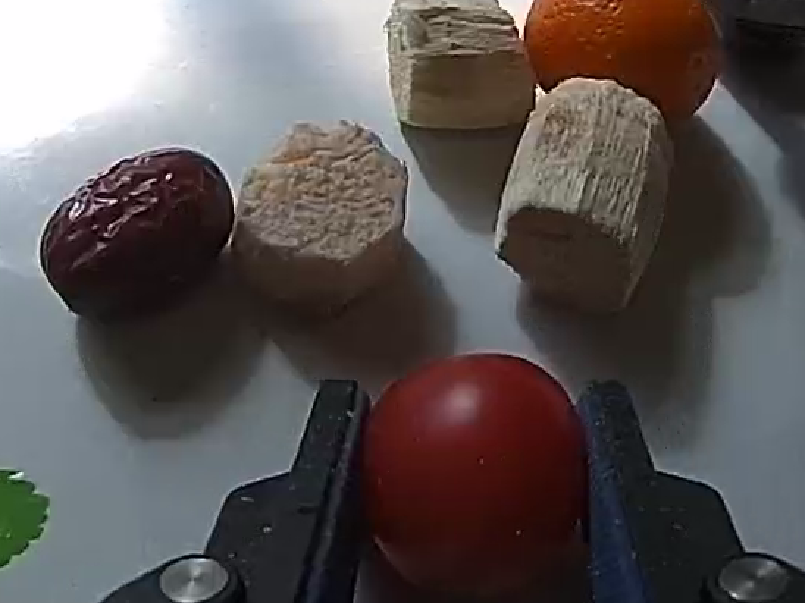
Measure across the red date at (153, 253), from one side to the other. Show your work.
Physical span ≈ 2.3 cm
Edge pixels: (98, 173), (184, 298)
Apparent span = √((184 - 98)² + (298 - 173)²) = 152 px
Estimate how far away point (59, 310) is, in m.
0.132
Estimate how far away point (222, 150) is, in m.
0.155
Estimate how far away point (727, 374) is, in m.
0.142
